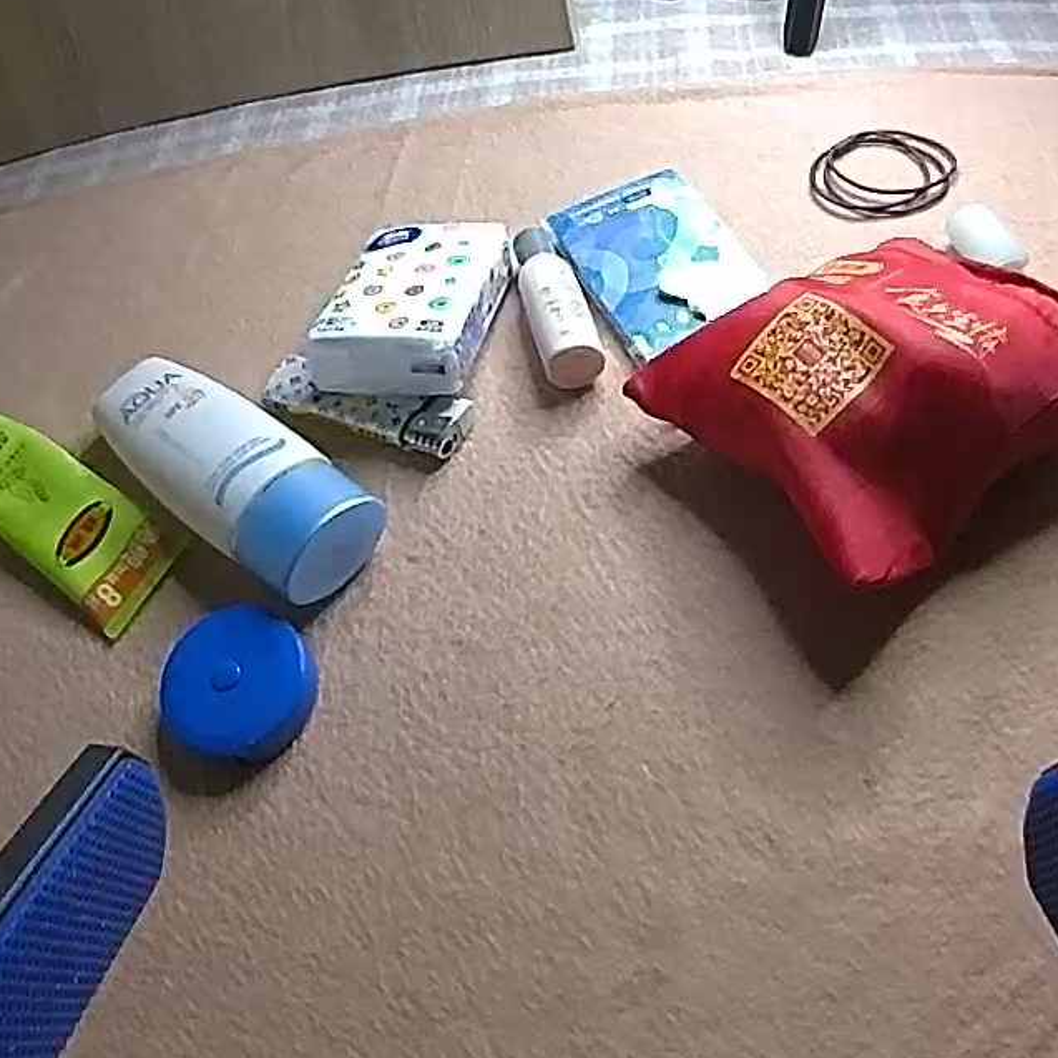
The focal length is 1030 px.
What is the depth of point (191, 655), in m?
0.294
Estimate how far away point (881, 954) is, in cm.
22.1
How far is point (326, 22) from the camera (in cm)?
48.7
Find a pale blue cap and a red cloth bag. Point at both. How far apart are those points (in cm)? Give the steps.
Pale blue cap: at (311, 530), depth ~ 29.5 cm
Red cloth bag: at (876, 399), depth ~ 26.9 cm
Gap across the image ~ 16.3 cm
Depth gap = 29.5 - 26.9 = 2.6 cm
Straight-line distance = sqrt(gap across the image**2 + depth gap**2) = sqrt(16.3**2 + 2.6**2) = 16.5 cm
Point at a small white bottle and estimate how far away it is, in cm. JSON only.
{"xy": [562, 314], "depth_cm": 34.4}
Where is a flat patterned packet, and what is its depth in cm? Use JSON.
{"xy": [369, 412], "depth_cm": 34.5}
